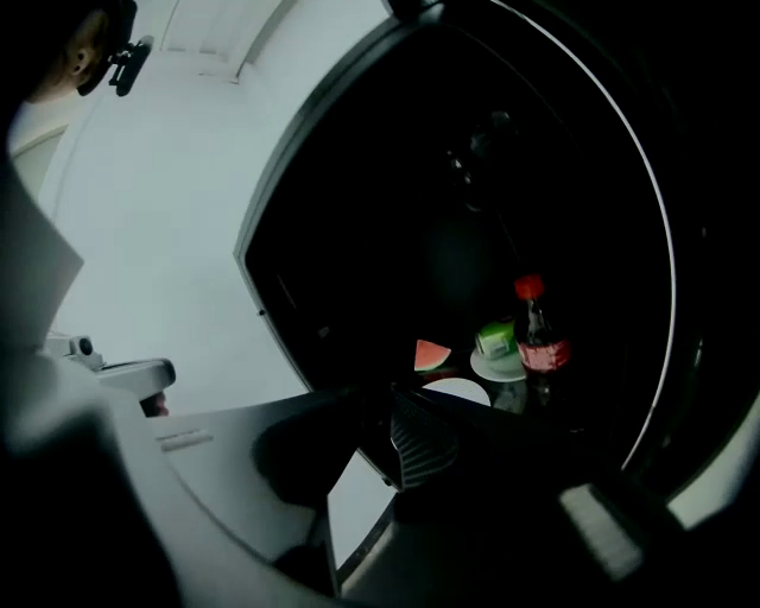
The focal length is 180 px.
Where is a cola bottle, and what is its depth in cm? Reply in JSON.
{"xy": [539, 339], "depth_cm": 13.4}
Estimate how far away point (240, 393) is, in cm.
35.2
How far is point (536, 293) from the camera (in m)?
0.134
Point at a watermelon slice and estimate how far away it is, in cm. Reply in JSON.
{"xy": [432, 356], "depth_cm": 35.9}
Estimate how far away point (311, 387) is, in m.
0.233
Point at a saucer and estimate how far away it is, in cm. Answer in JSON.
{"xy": [501, 367], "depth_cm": 24.0}
